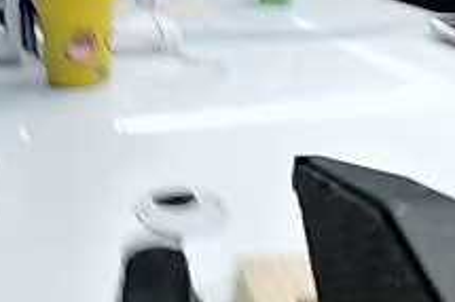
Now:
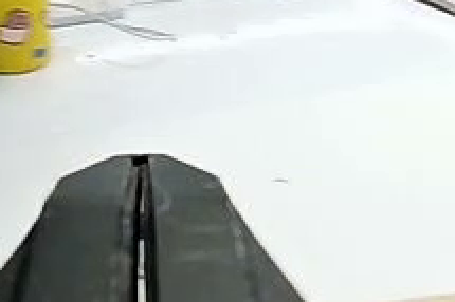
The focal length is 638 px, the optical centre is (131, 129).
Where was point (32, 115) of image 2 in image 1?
[93, 118]
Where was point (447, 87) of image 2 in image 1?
out of view
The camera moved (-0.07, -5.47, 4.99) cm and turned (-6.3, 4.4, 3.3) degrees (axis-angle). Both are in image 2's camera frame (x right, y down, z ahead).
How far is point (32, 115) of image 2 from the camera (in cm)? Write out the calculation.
Same point in image 1: (93, 118)
Lens distortion: small
Without the rotation = (93, 118) rotated by (6.3, -4.4, -3.3) degrees = (40, 51)
Shift in y = 51 - 115 = -64 px
Pixels from centre = 51 - 129 = -78 px
Depth = (focal length · move down - pixels from centre · move ahead) / shift = (638 · (-5.47) - (-78) · 4.99) / (-64) = (-3489.86 - (-389.22)) / (-64) = -3100.64 / (-64) = 48.4 cm
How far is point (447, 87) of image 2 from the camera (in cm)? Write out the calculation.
Same point in image 1: out of view, so can't triangulate
Depth by eye ≈ 51.4 cm
